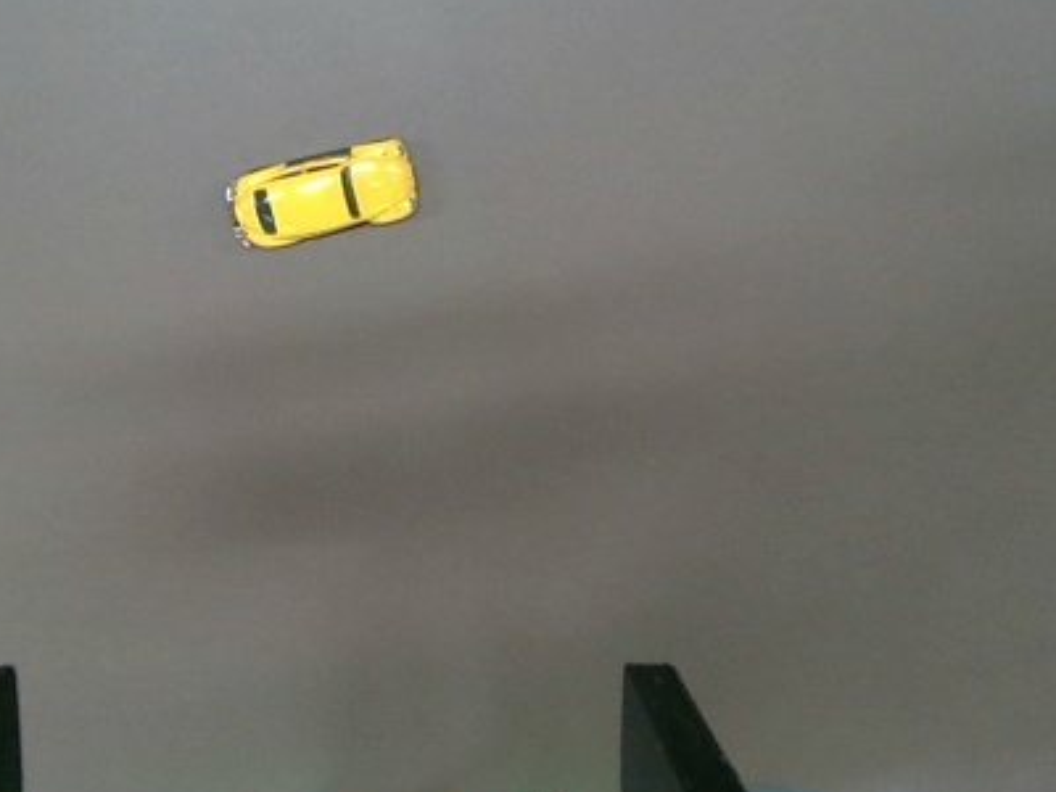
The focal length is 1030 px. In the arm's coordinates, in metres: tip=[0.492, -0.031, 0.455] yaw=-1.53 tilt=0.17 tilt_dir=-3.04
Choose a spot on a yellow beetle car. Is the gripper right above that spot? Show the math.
Yellow beetle car: at (331, 191)
Where the gripper would land: (362, 212)
Offset right in the picture ≈ -0.017 m
Offset up in the picture ≈ 0.014 m
Picture right, in the arm's axes = (cos(yaw), sin(yaw)) = (cos(-1.53), sin(-1.53)) = (0.041, -0.999)
Picture up, in the arm's axes = (-sin(yaw), cos(yaw)) = (0.999, 0.041)
Move = offset right × picture right + offset up × picture up = -0.017 × (0.041, -0.999) + 0.014 × (0.999, 0.041) = (0.013, 0.018) m
Target = tip + move = (0.492, -0.031) + (0.013, 0.018) = (0.505, -0.013) m
Distance to move = √(0.013² + 0.018²) = 0.022 m
Lined up (within 0.02 m)? 0.022 ≥ 0.02, so no
